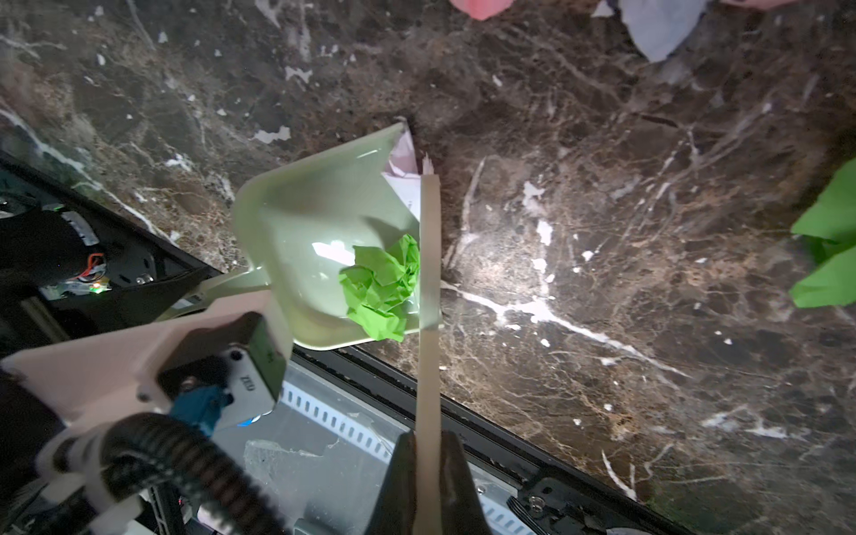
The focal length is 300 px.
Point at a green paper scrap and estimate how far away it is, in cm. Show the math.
Pixel: (379, 281)
Endpoints: (369, 335), (382, 249)
Size in pixels = √((382 − 369)² + (335 − 249)²) = 87 px
True size ≈ 6.1 cm
Depth = focal length × true size / size in pixels = 300 × 6.1 / 87 = 21.0 cm
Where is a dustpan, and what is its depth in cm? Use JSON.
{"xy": [322, 205], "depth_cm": 20.6}
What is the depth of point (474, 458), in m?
0.288
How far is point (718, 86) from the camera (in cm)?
13.5
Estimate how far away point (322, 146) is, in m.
0.204
